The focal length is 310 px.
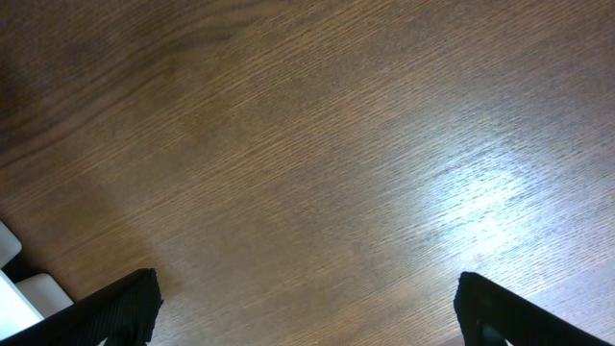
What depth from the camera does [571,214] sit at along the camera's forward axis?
237 mm

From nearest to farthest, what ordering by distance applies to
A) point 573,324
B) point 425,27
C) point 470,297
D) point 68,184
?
1. point 470,297
2. point 425,27
3. point 68,184
4. point 573,324

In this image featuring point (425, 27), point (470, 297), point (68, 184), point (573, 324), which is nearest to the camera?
point (470, 297)

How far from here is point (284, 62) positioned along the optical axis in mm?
207

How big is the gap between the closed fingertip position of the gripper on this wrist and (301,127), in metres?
0.140

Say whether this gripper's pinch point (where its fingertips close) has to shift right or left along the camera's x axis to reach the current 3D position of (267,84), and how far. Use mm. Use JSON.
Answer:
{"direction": "left", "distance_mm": 25}

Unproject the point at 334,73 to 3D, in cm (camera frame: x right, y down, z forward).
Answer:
(2.0, -6.6, 20.9)

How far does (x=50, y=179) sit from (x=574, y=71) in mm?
377

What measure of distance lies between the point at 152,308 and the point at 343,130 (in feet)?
0.532

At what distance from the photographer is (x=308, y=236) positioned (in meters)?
0.239

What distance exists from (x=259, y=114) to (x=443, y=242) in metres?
0.170

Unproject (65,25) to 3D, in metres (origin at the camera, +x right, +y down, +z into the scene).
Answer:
(-0.155, -0.095, 0.200)

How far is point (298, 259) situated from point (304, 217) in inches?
1.42

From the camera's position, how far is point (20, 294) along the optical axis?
19.6cm

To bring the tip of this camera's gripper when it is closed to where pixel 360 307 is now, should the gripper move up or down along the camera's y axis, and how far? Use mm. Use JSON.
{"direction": "down", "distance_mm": 77}

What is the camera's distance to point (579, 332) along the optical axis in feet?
0.198

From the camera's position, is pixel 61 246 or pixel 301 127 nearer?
pixel 301 127

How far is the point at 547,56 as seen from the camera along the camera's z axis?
208 mm

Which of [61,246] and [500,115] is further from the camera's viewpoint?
[61,246]

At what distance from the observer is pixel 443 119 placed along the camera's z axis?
21.8cm

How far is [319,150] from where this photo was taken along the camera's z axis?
0.222m

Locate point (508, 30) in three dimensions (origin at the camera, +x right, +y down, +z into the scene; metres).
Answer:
(0.134, -0.093, 0.203)

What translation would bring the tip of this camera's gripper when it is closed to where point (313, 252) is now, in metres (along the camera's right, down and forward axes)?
(0.007, 0.028, 0.148)

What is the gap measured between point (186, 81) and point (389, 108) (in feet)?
0.457

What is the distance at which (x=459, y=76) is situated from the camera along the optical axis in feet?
0.690

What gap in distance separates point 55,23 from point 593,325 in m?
0.469

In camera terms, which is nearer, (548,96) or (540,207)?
(548,96)
